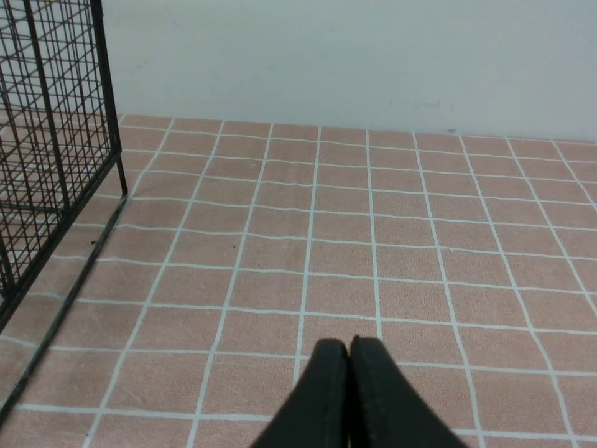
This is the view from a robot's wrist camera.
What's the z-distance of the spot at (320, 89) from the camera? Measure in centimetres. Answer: 61.5cm.
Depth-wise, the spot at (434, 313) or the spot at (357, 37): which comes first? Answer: The spot at (434, 313).
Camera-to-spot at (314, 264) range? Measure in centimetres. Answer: 44.0cm.
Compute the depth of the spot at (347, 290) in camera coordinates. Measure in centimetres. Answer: 41.5cm.
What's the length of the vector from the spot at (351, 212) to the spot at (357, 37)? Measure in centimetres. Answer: 19.7cm.
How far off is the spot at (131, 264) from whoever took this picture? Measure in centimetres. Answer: 43.4cm.
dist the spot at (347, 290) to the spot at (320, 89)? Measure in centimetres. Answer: 28.0cm.
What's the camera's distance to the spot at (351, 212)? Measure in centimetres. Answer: 50.2cm.
